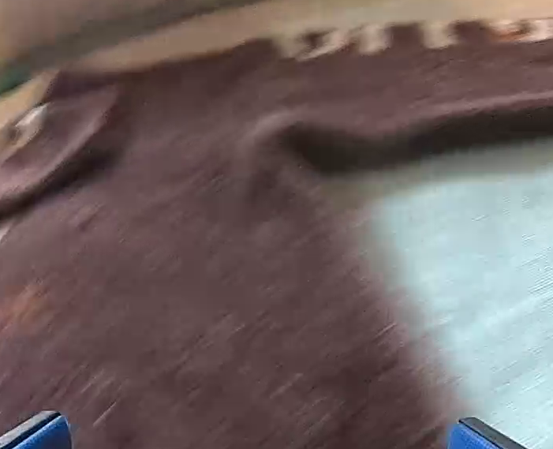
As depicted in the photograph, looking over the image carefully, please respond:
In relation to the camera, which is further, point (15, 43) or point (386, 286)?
point (15, 43)

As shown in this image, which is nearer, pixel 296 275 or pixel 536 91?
pixel 296 275

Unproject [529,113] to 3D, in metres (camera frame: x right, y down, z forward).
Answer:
(0.134, -0.061, 0.290)

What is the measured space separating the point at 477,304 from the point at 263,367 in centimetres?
8.9

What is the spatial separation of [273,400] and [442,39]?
30.2 centimetres

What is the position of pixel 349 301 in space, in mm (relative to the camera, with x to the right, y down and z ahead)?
(27, 29, 218)

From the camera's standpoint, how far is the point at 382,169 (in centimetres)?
30.4

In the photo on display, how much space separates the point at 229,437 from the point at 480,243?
0.450 ft

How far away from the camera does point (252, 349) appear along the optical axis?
216mm

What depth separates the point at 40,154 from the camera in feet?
1.310

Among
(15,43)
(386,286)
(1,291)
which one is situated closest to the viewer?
(386,286)

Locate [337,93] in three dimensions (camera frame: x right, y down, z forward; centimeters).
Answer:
(3.7, -8.1, 35.4)

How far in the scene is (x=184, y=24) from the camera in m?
0.608

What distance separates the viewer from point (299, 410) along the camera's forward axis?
0.623 feet

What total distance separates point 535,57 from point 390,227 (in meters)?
0.180

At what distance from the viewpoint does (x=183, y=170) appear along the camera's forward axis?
328 mm

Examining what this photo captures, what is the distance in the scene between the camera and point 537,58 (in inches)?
13.55

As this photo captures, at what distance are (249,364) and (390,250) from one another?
0.086 meters

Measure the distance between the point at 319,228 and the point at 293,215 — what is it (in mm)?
18

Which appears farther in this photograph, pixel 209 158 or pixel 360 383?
pixel 209 158

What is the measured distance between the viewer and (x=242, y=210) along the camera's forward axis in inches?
11.22

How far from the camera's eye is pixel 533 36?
1.218ft

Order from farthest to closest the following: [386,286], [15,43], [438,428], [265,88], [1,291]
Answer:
[15,43] → [265,88] → [1,291] → [386,286] → [438,428]
